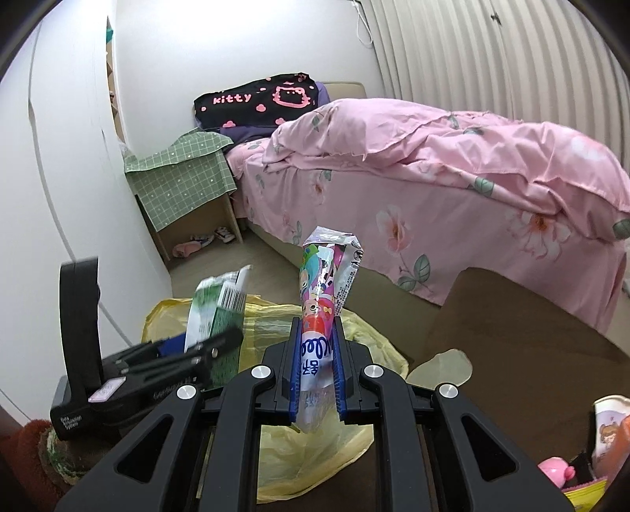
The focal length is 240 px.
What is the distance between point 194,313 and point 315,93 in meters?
2.101

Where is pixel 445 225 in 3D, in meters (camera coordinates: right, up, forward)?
(0.239, 0.072, 0.399)

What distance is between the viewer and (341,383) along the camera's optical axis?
73mm

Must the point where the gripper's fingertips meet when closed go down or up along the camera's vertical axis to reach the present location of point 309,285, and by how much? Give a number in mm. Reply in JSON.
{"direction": "up", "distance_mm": 26}

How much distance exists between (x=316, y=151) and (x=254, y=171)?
2.001 ft

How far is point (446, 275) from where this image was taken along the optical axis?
1.433 ft

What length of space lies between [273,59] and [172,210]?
1.513 metres

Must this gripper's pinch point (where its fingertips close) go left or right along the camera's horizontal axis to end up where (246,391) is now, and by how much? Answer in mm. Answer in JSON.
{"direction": "left", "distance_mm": 22}

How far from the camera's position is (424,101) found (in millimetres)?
1789

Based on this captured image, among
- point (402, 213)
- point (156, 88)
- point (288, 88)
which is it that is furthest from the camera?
point (288, 88)

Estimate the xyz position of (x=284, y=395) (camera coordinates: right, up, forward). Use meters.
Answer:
(-0.010, -0.041, 0.068)

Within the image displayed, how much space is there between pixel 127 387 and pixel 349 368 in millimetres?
120

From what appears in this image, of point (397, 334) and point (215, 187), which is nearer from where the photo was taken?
point (397, 334)

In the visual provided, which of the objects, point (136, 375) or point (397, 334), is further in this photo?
point (397, 334)

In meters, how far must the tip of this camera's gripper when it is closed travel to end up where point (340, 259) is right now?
0.041

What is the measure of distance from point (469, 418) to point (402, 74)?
9.042 feet

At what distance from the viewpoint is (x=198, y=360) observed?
0.135 m

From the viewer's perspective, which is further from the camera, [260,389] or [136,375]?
[136,375]

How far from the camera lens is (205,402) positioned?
0.065 meters

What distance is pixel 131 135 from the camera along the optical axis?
1194 mm

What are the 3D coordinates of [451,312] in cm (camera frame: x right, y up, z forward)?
(14.5, -5.1, 22.7)

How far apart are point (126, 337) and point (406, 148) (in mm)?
795

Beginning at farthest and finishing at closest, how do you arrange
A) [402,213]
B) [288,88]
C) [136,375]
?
[288,88], [402,213], [136,375]

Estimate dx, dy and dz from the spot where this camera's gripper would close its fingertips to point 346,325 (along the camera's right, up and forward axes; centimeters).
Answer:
(3.2, -2.8, 12.3)

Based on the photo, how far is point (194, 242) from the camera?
66.75 inches

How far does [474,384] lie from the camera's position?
151 millimetres

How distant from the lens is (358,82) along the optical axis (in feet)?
6.334
